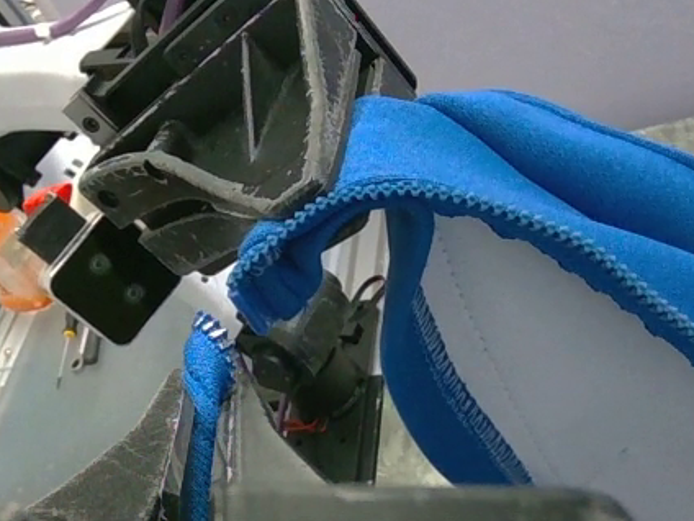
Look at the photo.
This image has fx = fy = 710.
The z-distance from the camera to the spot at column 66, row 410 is 75.6 cm.
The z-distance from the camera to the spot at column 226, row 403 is 11.6 cm.
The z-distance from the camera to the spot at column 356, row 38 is 19.9 cm.
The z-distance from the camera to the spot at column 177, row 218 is 22.5 cm.
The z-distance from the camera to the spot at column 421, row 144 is 16.0 cm.
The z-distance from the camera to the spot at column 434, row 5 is 67.1 cm.
